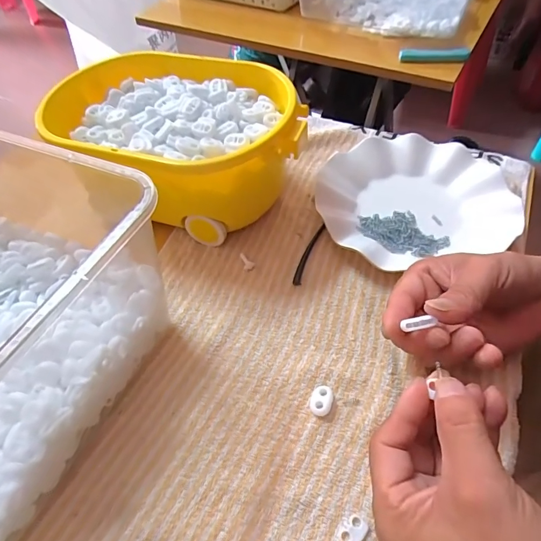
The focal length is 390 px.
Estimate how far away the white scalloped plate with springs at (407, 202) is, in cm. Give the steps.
Opposite edges: (315, 204), (524, 204)
Physical size ≈ 20.9 cm
Apparent size = 524 − 315 = 209 px
Depth = focal length × physical size ÷ apparent size = 390 × 20.9 ÷ 209 = 39.0 cm
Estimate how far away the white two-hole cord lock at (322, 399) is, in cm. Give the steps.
Opposite edges: (321, 385), (321, 417)
Physical size ≈ 2.3 cm
Apparent size = 417 − 385 = 32 px
Depth = focal length × physical size ÷ apparent size = 390 × 2.3 ÷ 32 = 28.0 cm
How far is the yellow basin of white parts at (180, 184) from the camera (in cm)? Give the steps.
Opposite edges: (37, 133), (307, 133)
Physical size ≈ 27.2 cm
Apparent size = 307 − 37 = 270 px
Depth = focal length × physical size ÷ apparent size = 390 × 27.2 ÷ 270 = 39.3 cm
